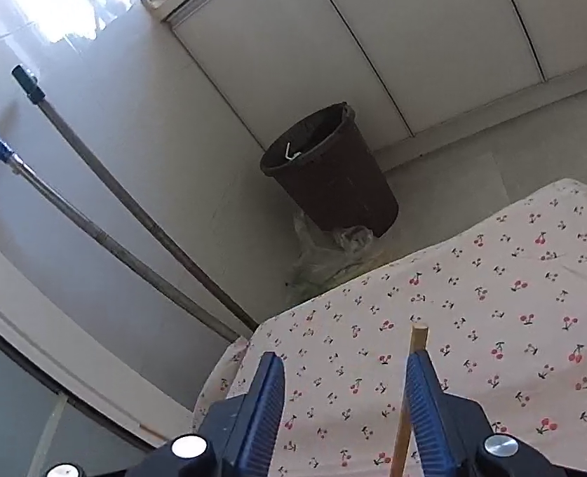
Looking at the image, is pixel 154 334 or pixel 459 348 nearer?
pixel 459 348

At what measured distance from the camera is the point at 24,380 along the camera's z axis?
0.404 meters

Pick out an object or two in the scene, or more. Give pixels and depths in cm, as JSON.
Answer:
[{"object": "brown bin", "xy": [334, 175], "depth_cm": 95.0}]

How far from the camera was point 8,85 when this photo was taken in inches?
23.46

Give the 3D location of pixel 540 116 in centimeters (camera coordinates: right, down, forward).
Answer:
(65.8, -34.3, 100.3)

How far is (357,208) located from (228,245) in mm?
307

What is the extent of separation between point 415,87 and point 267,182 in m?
0.479

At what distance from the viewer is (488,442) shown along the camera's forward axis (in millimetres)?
72

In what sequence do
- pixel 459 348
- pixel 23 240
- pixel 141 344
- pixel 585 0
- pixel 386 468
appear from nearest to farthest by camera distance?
pixel 386 468, pixel 459 348, pixel 23 240, pixel 141 344, pixel 585 0

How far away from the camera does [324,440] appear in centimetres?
40.5

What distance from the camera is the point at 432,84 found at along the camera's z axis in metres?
1.034

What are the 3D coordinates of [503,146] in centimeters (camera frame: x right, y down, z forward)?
(53.7, -24.7, 101.2)

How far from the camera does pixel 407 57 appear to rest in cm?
99.7

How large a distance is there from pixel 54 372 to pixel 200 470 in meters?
0.444

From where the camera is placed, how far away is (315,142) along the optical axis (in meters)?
1.109

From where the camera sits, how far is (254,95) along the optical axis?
114.8 cm

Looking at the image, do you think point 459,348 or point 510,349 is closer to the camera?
point 510,349

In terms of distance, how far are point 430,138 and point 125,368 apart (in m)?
0.974
